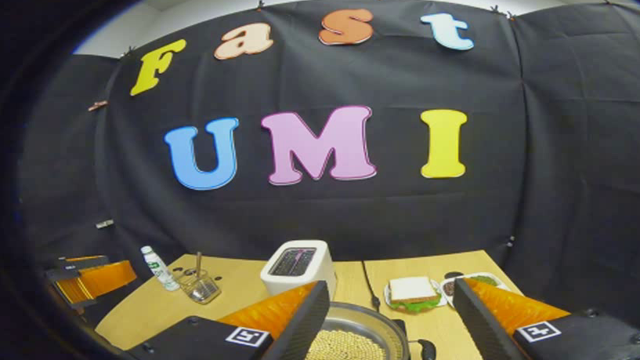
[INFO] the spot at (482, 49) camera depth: 56.6 cm
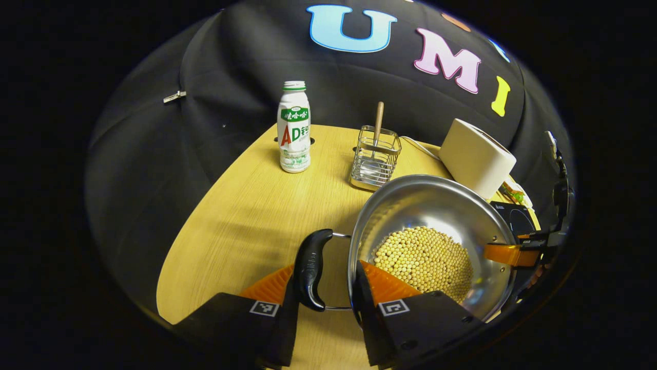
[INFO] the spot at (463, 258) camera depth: 18.0 cm
